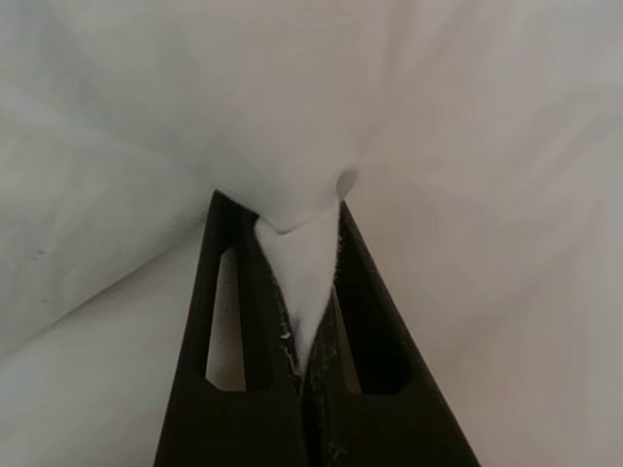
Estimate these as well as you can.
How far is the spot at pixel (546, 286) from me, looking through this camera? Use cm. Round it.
18 centimeters
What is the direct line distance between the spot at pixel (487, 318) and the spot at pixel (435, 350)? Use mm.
17 millimeters
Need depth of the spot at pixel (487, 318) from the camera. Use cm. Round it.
18 centimeters
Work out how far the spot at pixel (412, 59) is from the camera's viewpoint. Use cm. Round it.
18 centimeters
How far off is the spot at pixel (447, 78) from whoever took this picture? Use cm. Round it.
18 centimeters
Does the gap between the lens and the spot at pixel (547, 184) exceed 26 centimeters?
no
